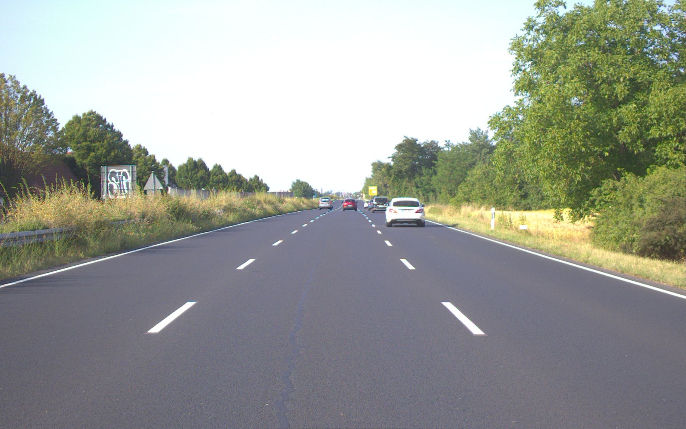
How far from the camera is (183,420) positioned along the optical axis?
8.18m

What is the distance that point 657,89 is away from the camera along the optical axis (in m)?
41.5

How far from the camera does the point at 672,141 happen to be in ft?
132

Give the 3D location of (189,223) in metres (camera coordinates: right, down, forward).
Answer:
(-5.90, 0.52, 47.66)

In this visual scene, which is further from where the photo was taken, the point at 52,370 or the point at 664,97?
the point at 664,97

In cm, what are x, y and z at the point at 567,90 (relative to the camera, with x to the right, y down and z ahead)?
(732, -384, 3956)

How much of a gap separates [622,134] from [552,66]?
11.1ft

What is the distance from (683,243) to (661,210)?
6.96 feet

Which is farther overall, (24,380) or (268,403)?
(24,380)

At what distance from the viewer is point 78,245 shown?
30.2 metres

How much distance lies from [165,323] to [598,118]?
30.4 m

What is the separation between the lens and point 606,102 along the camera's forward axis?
42217 mm

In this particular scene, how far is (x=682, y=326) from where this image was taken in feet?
45.3

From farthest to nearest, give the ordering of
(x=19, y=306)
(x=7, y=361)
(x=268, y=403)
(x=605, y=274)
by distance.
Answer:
1. (x=605, y=274)
2. (x=19, y=306)
3. (x=7, y=361)
4. (x=268, y=403)

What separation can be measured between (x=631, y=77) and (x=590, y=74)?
4.41ft

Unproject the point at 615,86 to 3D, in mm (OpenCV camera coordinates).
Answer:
(9297, -4170, 41492)

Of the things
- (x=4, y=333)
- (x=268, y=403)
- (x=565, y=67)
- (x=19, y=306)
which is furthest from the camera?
(x=565, y=67)

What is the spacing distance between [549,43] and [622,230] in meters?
9.72

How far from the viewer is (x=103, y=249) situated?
30595 mm

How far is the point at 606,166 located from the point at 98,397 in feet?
113

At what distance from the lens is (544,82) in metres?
42.4

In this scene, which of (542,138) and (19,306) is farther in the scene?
(542,138)

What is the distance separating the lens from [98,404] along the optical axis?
873 centimetres
